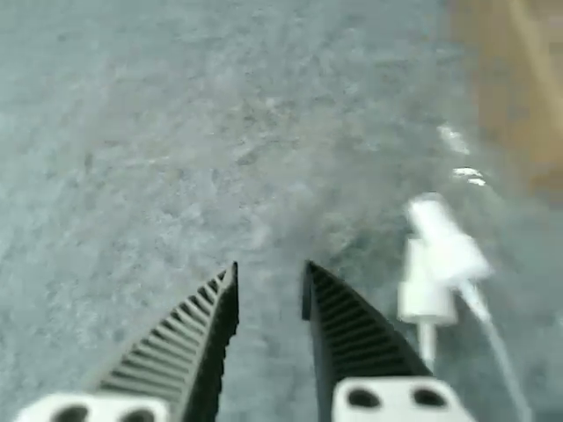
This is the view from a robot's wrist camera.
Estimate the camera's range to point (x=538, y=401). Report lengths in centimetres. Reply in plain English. That's 16 cm.
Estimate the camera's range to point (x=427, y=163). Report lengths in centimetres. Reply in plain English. That's 19 cm.
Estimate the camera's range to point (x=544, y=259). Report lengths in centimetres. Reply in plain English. That's 17 cm.
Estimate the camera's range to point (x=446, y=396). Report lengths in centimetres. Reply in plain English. That's 7 cm.
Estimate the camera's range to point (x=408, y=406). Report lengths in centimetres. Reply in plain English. That's 7 cm.
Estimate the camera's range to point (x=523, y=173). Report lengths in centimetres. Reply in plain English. That's 18 cm.
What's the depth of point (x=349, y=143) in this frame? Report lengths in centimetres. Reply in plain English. Roughly 20 cm from the viewpoint.
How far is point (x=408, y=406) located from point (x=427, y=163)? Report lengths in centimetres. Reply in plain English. ~14 cm
